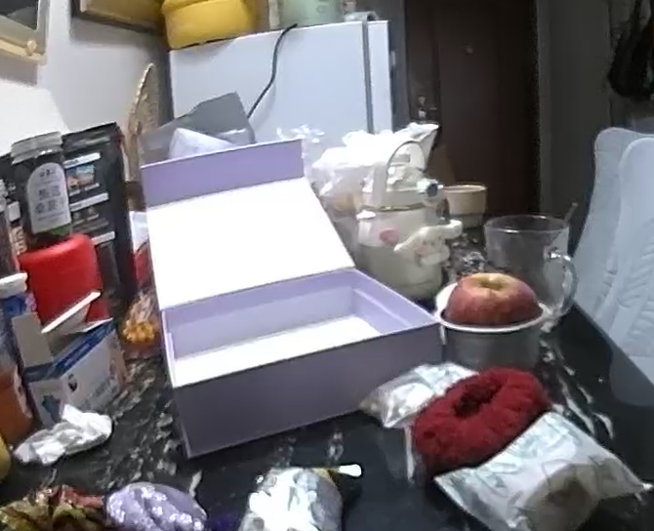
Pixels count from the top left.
Can you tell how far the spot at pixel 504,397 is from the camera (m)?
Answer:
0.37
depth check: the spot at pixel 634,306 vs the spot at pixel 478,50, which is farther
Answer:
spot at pixel 478,50
The spot at pixel 140,32 to the spot at pixel 478,50, how far (m)?
Answer:
3.09
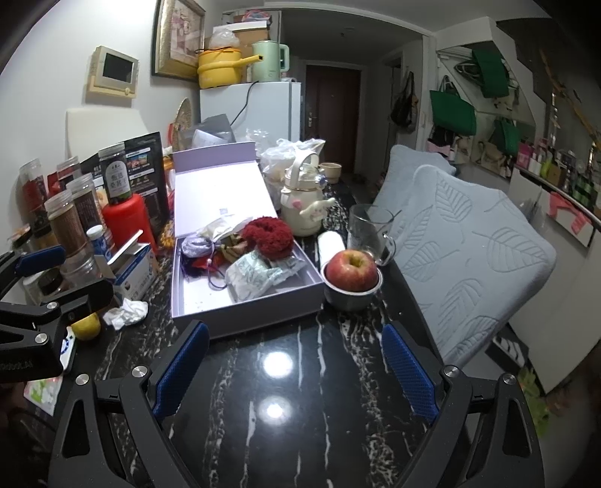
Can you tell how far the spot at pixel 204,297 is from the camera (m)?
Answer:
0.37
depth check: the spot at pixel 449,372 vs the spot at pixel 334,89, which is farther
Answer:
spot at pixel 334,89
The spot at pixel 411,271 to the spot at pixel 204,297, how far (m)?
Answer:
0.46
